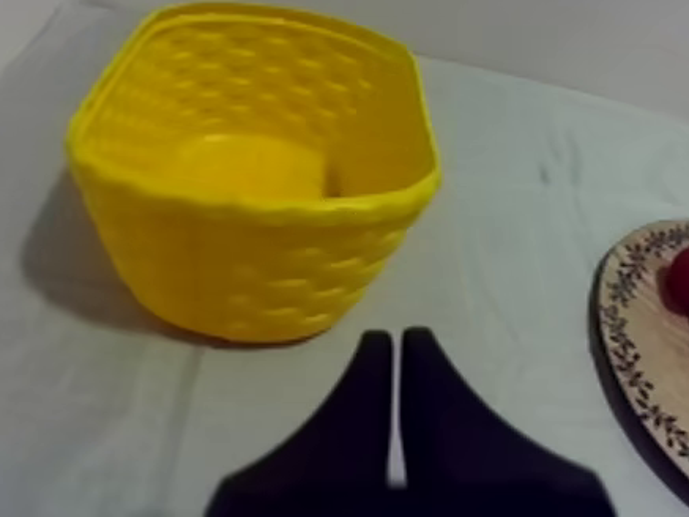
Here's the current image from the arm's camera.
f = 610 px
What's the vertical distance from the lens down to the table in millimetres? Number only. 283
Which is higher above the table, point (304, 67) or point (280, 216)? point (280, 216)
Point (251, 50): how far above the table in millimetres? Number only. 81
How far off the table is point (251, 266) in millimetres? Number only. 74
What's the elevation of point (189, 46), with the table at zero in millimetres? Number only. 85
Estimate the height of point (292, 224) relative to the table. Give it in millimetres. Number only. 103
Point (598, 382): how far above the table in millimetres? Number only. 0
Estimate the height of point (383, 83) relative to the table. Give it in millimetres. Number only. 82
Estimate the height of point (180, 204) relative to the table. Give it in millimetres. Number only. 108
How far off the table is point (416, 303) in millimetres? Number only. 0
